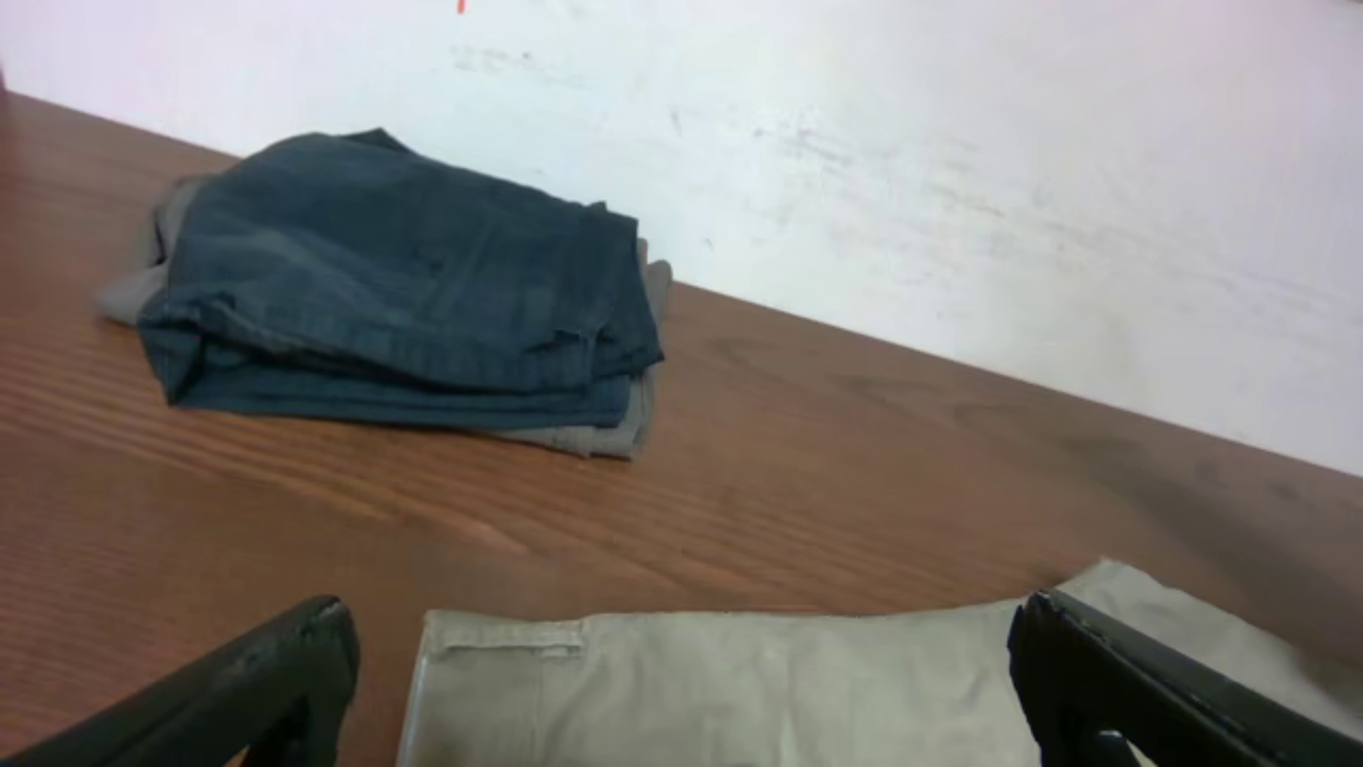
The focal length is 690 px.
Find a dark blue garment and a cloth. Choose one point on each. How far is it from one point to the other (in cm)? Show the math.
Dark blue garment: at (395, 290), depth ≈ 38.2 cm
Cloth: at (603, 691), depth ≈ 26.7 cm
Offset across the image ≈ 21.4 cm
Depth offset = 38.2 - 26.7 = 11.5 cm
Total distance = √(offset across the image² + depth offset²) = √(21.4² + 11.5²) = 24.3 cm
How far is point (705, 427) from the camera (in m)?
0.437
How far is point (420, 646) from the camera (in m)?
0.260
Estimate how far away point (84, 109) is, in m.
0.545
